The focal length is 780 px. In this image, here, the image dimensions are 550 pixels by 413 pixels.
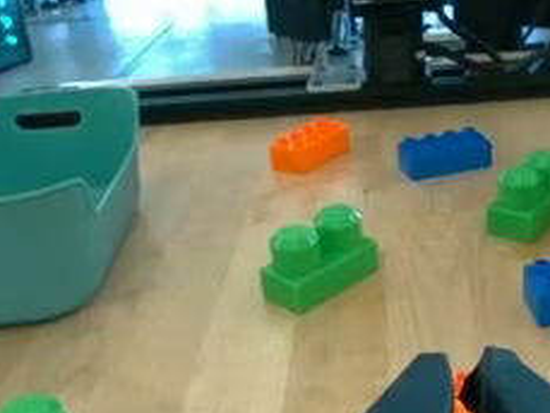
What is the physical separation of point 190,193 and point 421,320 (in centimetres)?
25.1

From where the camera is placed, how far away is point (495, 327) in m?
0.378

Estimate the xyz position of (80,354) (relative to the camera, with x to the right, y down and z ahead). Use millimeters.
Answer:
(-98, 76, 411)

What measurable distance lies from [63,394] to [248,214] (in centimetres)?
20.1

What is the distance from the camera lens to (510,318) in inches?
15.06

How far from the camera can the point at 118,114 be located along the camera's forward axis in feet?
1.897

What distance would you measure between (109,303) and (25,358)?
0.188 feet

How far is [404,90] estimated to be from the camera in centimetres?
72.4

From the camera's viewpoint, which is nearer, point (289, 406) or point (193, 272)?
point (289, 406)

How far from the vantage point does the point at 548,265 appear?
381 mm

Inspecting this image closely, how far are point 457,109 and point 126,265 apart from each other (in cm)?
35.0

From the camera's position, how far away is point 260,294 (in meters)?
0.443

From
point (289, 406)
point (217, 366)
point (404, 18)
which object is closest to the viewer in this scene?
point (289, 406)

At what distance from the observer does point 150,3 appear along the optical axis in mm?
5887

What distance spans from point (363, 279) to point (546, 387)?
0.357 meters

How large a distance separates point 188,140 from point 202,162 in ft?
0.208

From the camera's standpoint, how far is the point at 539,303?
1.204ft

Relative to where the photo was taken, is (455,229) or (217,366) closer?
(217,366)

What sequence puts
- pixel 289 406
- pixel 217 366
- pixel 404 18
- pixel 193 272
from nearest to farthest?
pixel 289 406 < pixel 217 366 < pixel 193 272 < pixel 404 18

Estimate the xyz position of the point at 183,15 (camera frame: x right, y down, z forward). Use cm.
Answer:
(-59.9, -130.5, 562.4)

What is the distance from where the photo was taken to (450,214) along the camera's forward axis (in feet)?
1.648

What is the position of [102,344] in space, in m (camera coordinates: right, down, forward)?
(-0.088, 0.073, 0.418)
